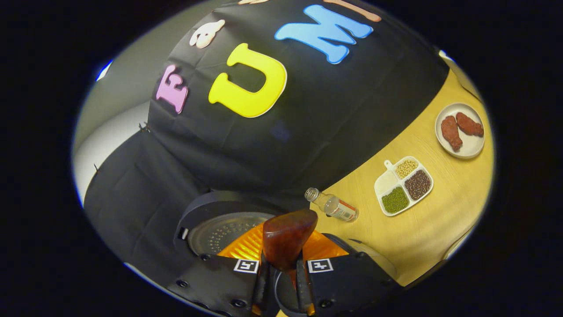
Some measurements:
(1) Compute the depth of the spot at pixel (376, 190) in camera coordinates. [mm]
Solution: 355 millimeters.
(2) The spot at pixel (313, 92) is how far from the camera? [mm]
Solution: 414 millimeters.
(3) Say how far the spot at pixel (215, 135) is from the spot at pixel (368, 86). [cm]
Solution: 64.8 centimeters.
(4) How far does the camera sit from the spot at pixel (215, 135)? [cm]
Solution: 55.8 centimeters.
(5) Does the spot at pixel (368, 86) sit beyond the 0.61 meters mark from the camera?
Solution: No.
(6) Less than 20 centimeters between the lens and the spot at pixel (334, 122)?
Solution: No.
